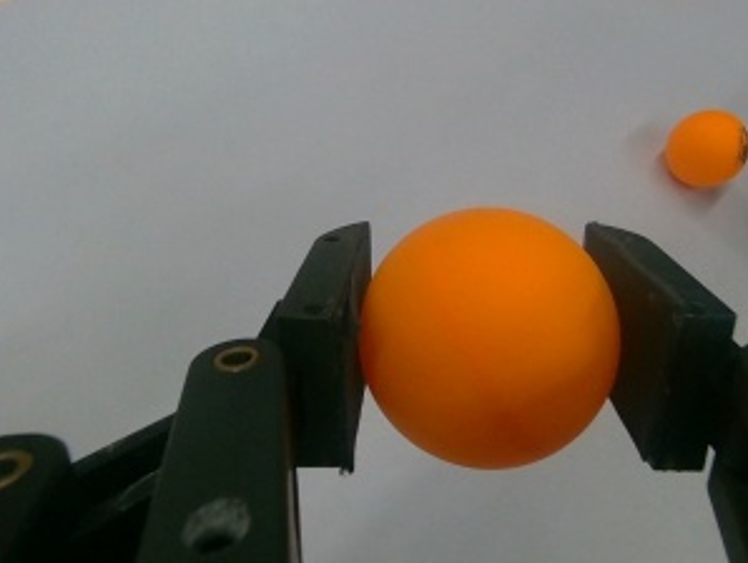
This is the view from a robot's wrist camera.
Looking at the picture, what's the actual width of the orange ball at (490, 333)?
42 mm

